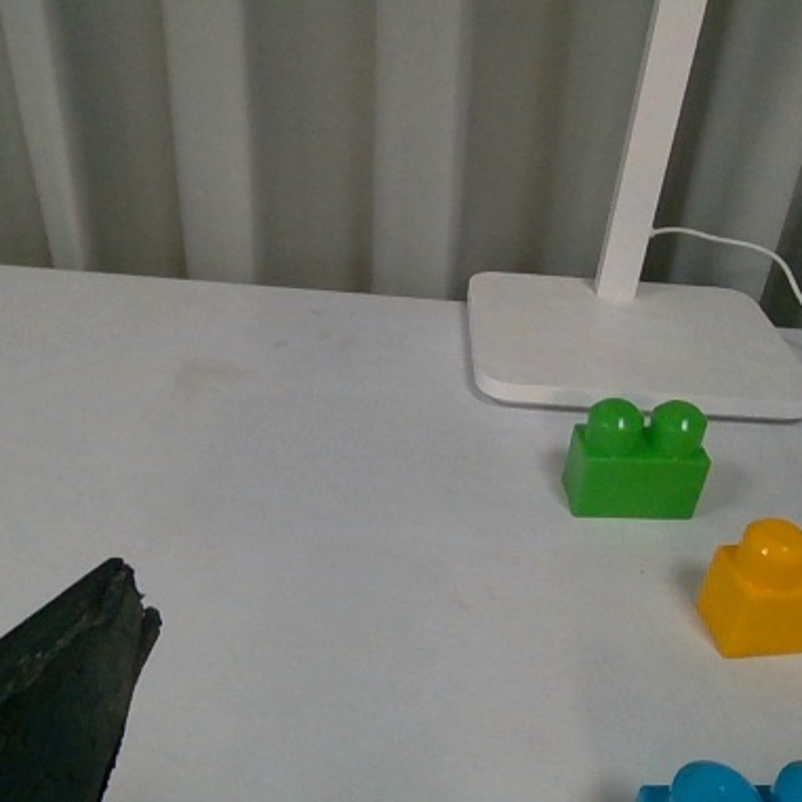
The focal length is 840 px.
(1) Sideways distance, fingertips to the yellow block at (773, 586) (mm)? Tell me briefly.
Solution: Looks like 140 millimetres to the right.
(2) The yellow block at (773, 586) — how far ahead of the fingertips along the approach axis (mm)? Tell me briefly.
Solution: 183 millimetres in the pointing direction.
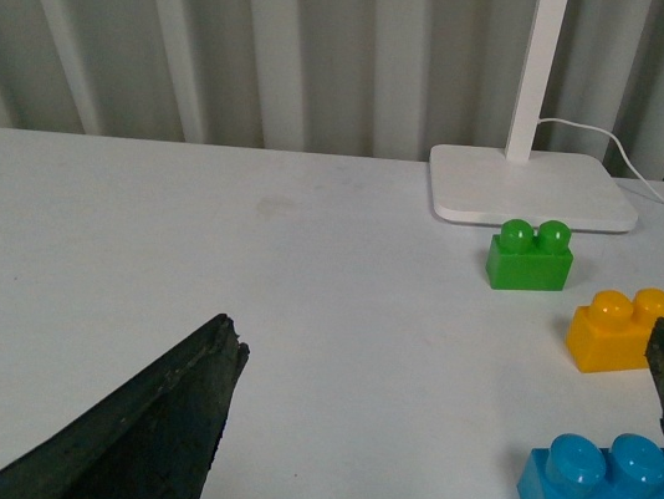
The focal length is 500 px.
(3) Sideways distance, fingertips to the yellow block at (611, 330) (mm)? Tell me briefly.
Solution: Looks like 140 millimetres to the right.
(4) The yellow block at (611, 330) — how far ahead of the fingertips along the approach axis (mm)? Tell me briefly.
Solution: 183 millimetres in the pointing direction.
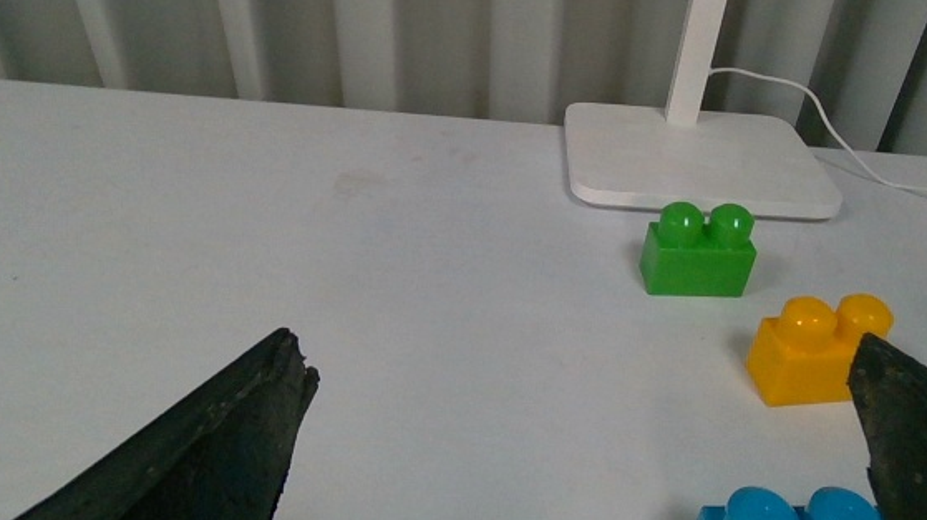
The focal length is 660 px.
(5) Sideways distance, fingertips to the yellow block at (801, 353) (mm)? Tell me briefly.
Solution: Looks like 140 millimetres to the right.
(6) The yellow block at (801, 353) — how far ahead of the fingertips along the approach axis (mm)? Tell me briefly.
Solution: 182 millimetres in the pointing direction.
